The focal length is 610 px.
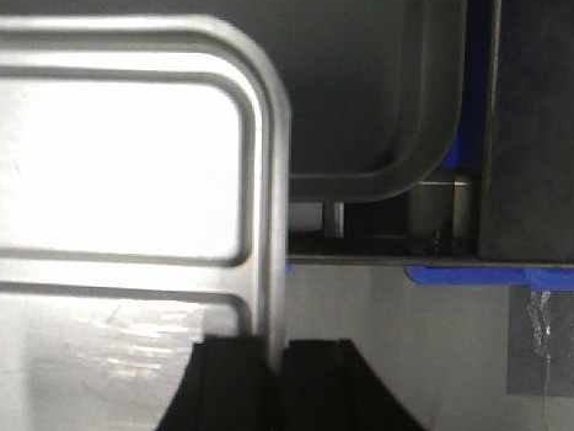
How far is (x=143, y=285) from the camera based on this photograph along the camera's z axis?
0.131 meters

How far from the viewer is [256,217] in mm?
127

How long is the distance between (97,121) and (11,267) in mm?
37

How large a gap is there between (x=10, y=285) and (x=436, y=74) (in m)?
0.169

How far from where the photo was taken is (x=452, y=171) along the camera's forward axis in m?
0.250

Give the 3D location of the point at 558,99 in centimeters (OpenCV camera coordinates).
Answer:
(9.9, -4.3, 22.9)

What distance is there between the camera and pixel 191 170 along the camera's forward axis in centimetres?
12.7

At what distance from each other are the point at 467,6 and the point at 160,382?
0.585 ft

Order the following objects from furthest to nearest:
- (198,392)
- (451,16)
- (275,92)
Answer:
(451,16) → (275,92) → (198,392)

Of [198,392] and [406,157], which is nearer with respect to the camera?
[198,392]

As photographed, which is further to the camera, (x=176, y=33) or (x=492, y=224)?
(x=492, y=224)

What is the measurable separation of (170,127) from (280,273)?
0.038 meters

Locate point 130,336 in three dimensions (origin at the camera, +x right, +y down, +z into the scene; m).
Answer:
(-0.035, 0.027, 0.133)

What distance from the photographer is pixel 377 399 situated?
9.3 centimetres

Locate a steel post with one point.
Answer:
(548, 105)

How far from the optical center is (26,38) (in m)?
0.125

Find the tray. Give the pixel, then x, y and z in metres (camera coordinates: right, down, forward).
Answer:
(58, 165), at (-0.049, -0.011, 0.129)

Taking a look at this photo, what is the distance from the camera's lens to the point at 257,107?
0.124 metres

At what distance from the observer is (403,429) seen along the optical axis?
0.085 meters
